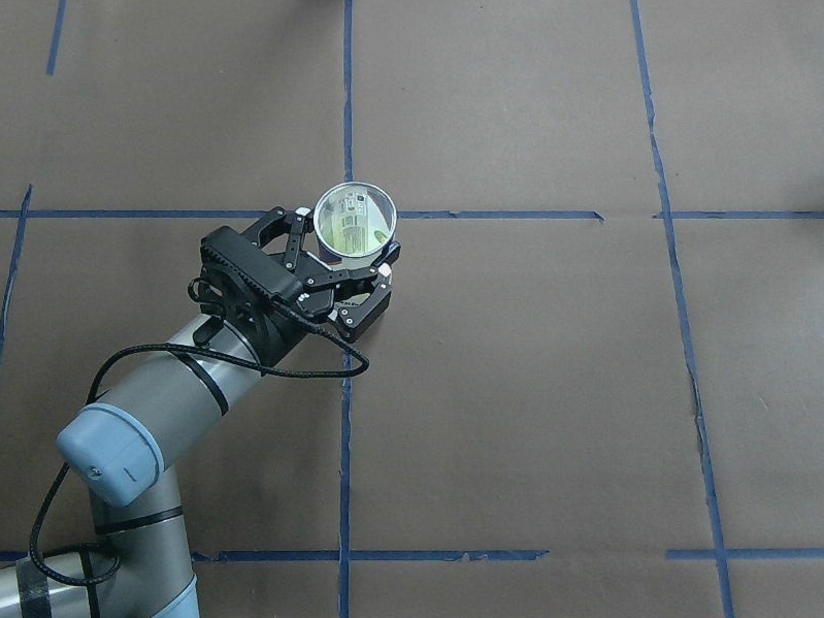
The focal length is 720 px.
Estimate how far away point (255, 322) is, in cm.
55.5
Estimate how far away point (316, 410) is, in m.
0.812
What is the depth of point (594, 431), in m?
0.802
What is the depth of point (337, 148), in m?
0.931
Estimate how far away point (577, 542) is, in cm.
76.3
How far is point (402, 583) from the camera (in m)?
0.744
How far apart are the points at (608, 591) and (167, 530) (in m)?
0.452
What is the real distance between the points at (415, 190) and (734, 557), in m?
0.544
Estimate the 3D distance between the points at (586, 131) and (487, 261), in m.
0.230
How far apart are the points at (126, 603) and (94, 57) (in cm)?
71.1
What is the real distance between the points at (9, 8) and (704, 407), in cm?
104.2
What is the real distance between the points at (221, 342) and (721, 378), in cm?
58.5
